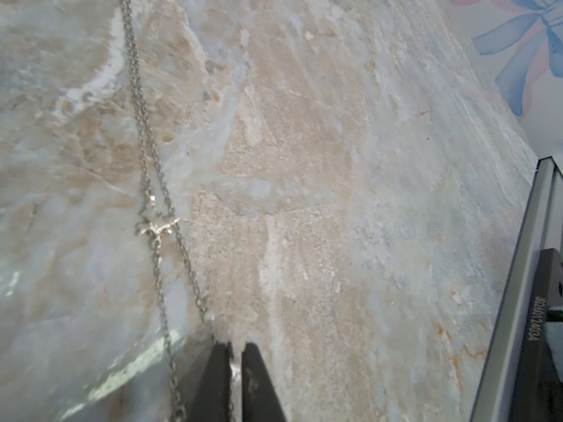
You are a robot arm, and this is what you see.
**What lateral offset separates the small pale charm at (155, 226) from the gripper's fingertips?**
For the small pale charm at (155, 226): 1.0 in left.

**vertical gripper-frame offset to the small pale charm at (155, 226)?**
1.1 in up.

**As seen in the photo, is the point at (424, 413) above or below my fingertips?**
The point at (424, 413) appears below the fingertips in the photo.

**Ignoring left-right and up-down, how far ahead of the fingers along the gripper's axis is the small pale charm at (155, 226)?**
Around 0.9 in forward.

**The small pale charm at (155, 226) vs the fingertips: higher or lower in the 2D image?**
The small pale charm at (155, 226) is higher in the 2D image.

